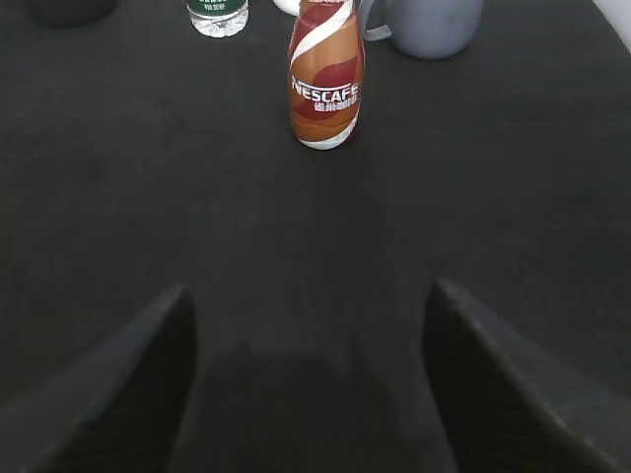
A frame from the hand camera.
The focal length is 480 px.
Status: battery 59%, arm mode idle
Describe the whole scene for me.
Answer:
A dark tabletop fills most of the view, with a few items cut off along the top edge. Among them are a brown and red Nescafe bottle, a grey mug, the base of a clear bottle with a green label and a dark round object. Two blurry dark shapes, probably the gripper's fingers, show at the bottom.
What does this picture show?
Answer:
It shows a mostly empty dark table with a Nescafe coffee bottle, a grey mug and a few other partly visible items near the top.
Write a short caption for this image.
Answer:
A Nescafe bottle and other items at the far side of a dark table.
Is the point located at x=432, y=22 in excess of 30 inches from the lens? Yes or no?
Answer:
no
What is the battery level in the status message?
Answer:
59%
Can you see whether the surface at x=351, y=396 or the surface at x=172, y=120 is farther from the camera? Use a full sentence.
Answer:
Of the surface at x=351, y=396 and the surface at x=172, y=120, the one sitting further away is the surface at x=172, y=120.
